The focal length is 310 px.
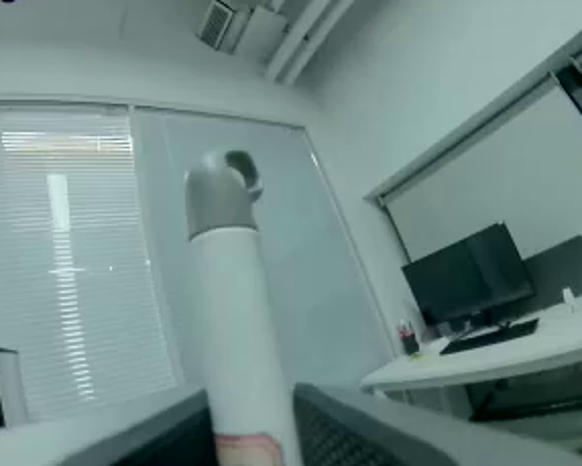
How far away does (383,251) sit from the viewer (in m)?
1.924

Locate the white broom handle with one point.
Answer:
(235,391)

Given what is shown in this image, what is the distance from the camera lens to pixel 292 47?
1880 millimetres

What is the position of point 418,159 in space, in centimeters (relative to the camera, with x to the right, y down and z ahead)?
(76.1, -43.7, 175.6)

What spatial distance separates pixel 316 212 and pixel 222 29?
1390 millimetres

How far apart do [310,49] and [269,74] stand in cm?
33.3

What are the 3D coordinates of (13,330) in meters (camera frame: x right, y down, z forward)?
(-0.897, 0.317, 0.750)

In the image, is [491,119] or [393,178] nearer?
[491,119]

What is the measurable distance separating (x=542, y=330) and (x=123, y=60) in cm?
236.3

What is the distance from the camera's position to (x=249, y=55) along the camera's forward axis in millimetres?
2091

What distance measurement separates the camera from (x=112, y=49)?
4.777 feet

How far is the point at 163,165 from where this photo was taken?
1.351 meters

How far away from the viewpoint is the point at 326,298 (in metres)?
1.549

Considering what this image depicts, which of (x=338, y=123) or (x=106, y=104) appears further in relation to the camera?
(x=338, y=123)

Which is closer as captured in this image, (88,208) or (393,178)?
(88,208)

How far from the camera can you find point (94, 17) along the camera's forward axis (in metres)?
1.470

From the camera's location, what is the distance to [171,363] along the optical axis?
100.8 centimetres

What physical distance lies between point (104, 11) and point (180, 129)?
1083 millimetres
